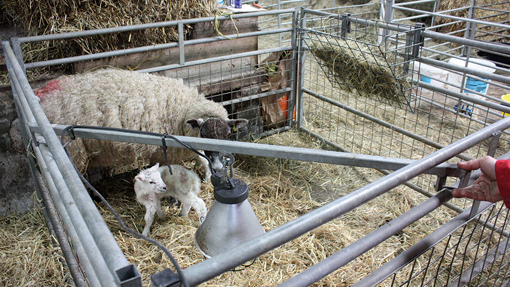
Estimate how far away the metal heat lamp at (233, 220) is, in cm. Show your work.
Opposite edges: (214, 174), (240, 244)
Physical span ~ 29.1 cm
Apparent span = sqrt((240 - 214)**2 + (244 - 174)**2) = 75 px
Focal length ~ 360 px
Depth = focal length * physical span / apparent span = 360 * 29.1 / 75 = 139.7 cm
